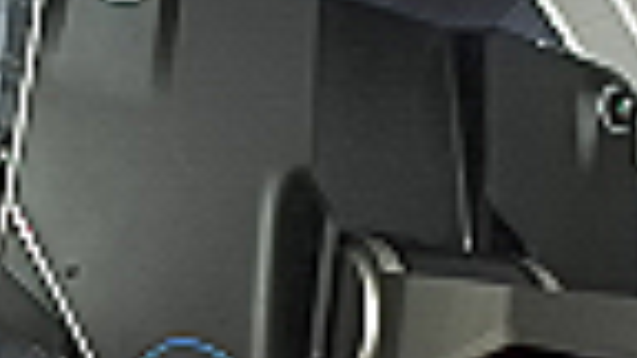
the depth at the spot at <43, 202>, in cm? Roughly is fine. 39 centimetres
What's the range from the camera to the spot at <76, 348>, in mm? 448 millimetres
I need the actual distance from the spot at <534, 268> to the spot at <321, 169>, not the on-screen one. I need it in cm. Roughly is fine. 20 centimetres
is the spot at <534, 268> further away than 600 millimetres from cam No
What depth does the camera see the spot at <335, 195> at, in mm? 543 millimetres
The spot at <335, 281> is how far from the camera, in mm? 439 millimetres
